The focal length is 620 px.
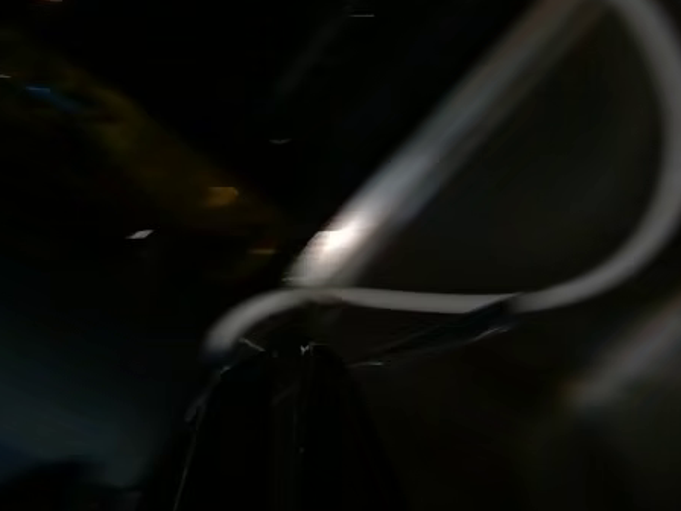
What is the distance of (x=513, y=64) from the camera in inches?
13.15

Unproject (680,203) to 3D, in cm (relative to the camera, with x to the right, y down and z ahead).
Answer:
(20.0, -3.1, 36.1)

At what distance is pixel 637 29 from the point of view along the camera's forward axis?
0.328m

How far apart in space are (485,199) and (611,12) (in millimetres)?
116

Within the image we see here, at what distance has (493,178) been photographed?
0.357 m

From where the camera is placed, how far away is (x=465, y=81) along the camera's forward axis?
339mm

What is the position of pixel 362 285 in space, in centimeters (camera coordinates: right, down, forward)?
(1.3, 1.7, 36.5)

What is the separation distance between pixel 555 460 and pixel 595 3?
27.0 cm

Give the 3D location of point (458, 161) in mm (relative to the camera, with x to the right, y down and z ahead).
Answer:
(67, -53, 351)

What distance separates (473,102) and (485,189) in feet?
0.164

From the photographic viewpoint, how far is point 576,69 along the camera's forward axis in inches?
13.27

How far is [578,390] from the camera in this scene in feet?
1.320

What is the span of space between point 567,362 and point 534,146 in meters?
0.147

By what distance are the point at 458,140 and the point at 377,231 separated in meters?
0.068

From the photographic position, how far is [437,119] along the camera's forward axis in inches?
13.57

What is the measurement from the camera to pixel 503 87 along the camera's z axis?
13.30 inches

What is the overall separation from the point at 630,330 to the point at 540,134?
5.70 inches

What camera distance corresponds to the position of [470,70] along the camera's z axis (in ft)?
1.111
